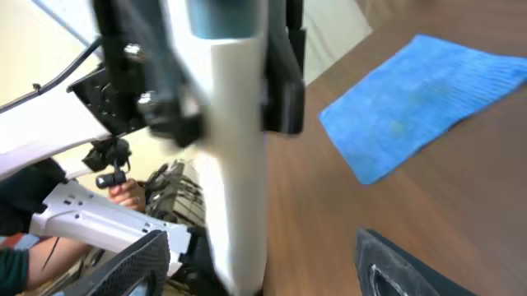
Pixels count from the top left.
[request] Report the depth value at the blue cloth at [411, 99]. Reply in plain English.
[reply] Roughly 0.521 m.
